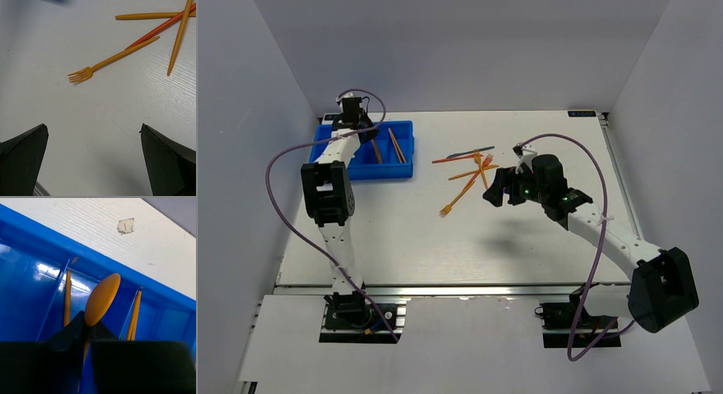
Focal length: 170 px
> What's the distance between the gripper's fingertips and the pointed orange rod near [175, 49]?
20.3 centimeters
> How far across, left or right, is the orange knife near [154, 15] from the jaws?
right: 9.4 centimeters
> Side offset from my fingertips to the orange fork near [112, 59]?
right: 2.5 centimeters
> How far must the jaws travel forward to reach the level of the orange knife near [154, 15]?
22.1 centimeters
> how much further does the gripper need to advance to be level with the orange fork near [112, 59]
18.6 centimeters
